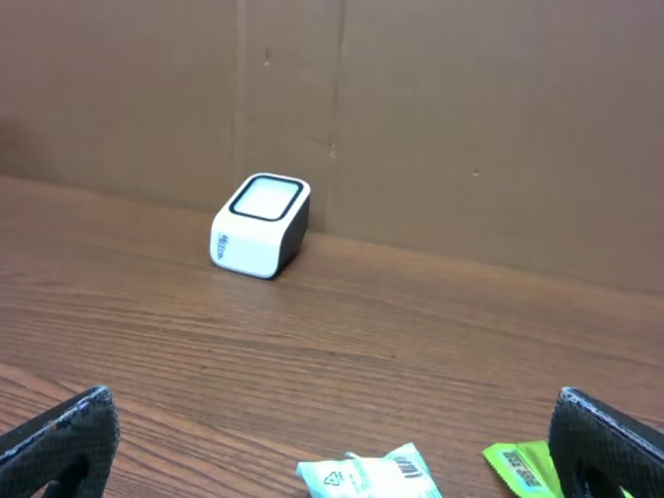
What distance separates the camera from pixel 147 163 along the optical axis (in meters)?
0.714

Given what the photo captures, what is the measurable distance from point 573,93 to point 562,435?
53.8 cm

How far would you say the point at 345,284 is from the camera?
532mm

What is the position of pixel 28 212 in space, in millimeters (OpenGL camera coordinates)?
(-440, 53, -644)

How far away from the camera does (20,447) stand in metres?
0.068

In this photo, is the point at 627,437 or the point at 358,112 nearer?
the point at 627,437

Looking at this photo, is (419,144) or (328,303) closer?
(328,303)

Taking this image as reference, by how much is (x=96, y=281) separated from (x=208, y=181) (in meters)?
0.257

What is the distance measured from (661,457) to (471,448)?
0.292m

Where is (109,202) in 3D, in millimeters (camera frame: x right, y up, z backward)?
(-351, 73, -705)

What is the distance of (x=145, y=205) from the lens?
27.78 inches

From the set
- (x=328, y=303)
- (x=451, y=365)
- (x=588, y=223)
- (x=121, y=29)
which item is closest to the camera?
(x=451, y=365)

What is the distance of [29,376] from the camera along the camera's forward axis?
35.3 centimetres

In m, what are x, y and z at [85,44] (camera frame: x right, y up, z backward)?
(-0.371, 0.307, -0.667)

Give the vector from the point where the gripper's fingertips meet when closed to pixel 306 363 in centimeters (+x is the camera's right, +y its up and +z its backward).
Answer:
(-2.2, -6.6, -30.2)

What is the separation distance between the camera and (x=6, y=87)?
732 mm

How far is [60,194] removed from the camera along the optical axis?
71.9cm

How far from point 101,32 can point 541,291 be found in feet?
2.337

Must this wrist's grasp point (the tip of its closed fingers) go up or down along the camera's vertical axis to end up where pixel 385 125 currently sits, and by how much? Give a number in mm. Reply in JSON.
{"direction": "up", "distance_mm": 198}

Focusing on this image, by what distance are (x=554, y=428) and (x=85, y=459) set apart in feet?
0.307

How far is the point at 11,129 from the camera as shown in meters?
0.759

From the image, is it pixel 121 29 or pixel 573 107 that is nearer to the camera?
pixel 573 107

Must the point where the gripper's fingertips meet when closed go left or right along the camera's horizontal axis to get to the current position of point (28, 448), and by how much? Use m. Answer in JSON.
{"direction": "left", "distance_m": 0.047}

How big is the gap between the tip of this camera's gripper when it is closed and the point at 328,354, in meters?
0.321

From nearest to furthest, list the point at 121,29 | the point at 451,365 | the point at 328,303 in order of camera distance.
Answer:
the point at 451,365 → the point at 328,303 → the point at 121,29

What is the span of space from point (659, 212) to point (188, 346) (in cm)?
56.3

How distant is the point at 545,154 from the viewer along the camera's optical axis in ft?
1.815
